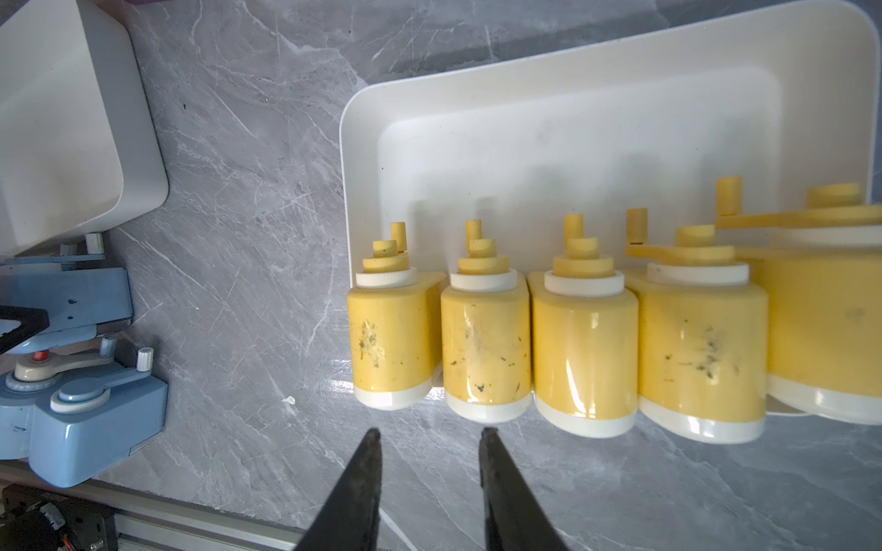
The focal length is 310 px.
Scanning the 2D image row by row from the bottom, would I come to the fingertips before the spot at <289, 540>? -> No.
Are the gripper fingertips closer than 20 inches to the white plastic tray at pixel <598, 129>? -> Yes.
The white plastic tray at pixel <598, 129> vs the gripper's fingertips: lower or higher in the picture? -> Higher.
